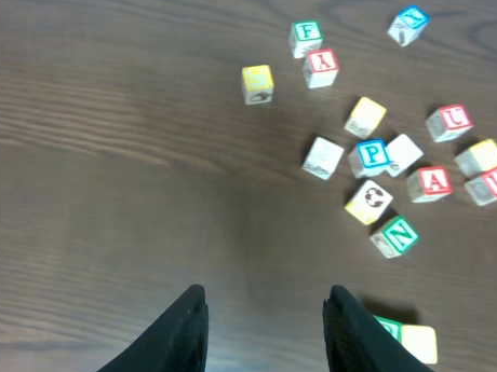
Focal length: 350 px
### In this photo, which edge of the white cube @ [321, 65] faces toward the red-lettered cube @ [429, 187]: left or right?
right

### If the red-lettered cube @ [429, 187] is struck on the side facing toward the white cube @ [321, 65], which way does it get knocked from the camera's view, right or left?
right

